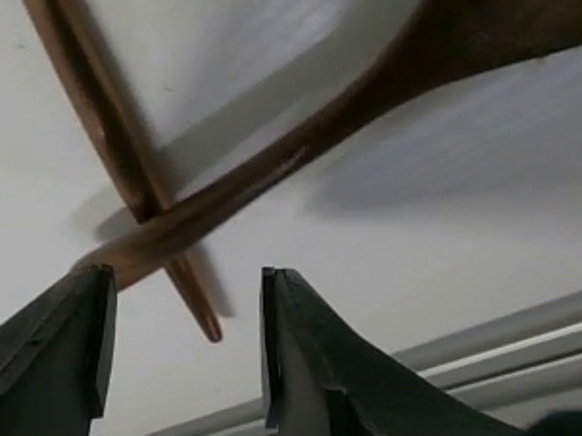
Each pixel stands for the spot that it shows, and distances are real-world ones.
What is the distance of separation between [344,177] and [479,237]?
0.03 meters

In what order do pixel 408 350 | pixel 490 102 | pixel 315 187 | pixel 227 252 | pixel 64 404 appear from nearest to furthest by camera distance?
pixel 64 404
pixel 490 102
pixel 315 187
pixel 227 252
pixel 408 350

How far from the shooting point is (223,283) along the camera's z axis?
18.8 centimetres

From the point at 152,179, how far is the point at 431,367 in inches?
3.74

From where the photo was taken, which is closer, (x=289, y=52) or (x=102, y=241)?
(x=289, y=52)

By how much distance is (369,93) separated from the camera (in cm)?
12.4

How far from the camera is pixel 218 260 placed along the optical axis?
180 mm

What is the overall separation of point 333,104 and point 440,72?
0.02 metres

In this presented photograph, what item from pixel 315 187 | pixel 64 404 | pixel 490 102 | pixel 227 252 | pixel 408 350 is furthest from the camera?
pixel 408 350

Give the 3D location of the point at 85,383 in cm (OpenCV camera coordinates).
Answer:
(-3.6, 2.9, 13.1)

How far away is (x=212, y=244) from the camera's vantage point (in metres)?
0.18

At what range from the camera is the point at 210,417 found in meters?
0.25

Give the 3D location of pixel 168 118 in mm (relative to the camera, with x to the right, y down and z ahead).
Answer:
(-24, -20, 146)

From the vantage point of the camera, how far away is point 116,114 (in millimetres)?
143

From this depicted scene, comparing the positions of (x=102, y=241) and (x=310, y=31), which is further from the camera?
(x=102, y=241)

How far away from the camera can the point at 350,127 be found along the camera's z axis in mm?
129

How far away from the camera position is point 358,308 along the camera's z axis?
0.618 ft

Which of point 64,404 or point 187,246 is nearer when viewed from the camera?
point 64,404

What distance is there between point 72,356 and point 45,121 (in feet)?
0.18

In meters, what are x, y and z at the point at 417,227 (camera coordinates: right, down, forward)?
(0.026, 0.002, 0.162)

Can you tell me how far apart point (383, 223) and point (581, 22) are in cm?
6.6

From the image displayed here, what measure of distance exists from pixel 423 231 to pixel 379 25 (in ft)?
0.17

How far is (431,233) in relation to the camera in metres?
0.16
